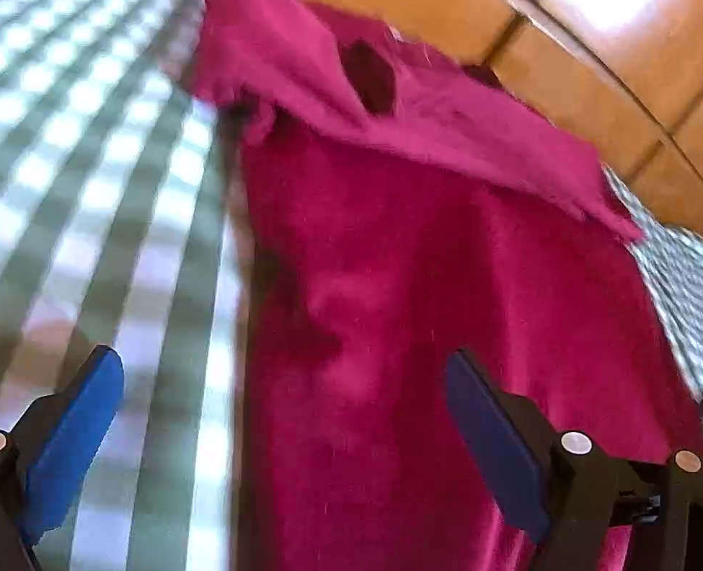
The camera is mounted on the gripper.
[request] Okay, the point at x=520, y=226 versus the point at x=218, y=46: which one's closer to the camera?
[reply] point at x=218, y=46
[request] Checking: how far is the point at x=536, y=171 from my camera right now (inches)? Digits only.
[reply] 13.2
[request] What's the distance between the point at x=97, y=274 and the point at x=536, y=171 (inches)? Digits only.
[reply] 12.8
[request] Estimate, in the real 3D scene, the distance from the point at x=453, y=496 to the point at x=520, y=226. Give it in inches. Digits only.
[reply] 7.7
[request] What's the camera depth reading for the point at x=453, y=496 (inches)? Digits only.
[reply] 5.4
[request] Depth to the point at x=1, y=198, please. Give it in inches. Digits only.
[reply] 5.0
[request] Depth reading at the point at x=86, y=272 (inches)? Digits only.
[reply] 5.2
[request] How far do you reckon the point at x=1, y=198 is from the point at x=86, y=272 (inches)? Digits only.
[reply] 1.9
